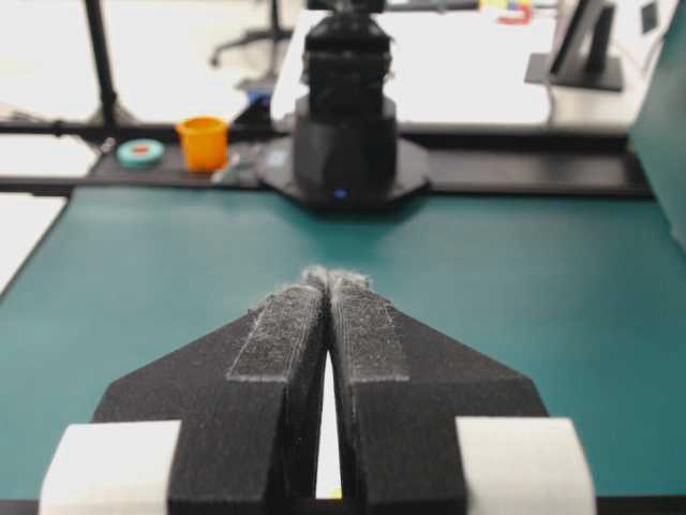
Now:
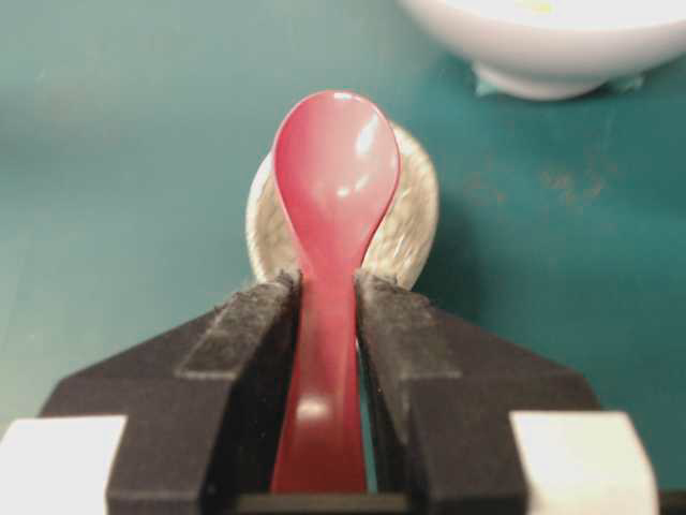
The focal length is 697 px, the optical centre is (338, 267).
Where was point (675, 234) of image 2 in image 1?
out of view
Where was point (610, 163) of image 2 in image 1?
out of view
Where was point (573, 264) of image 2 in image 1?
out of view
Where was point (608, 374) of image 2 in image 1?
out of view
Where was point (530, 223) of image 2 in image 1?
out of view
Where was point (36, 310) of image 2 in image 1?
out of view
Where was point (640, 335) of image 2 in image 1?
out of view
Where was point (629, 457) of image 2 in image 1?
on the gripper
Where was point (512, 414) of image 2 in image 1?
on the gripper
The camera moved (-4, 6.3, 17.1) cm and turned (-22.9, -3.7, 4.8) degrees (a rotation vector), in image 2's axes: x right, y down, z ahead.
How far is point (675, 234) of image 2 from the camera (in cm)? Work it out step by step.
In image 1: out of view, so can't triangulate
Depth by eye ≈ 24.3 cm
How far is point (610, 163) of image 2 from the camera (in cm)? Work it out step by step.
In image 1: out of view, so can't triangulate
Depth by eye ≈ 26.2 cm
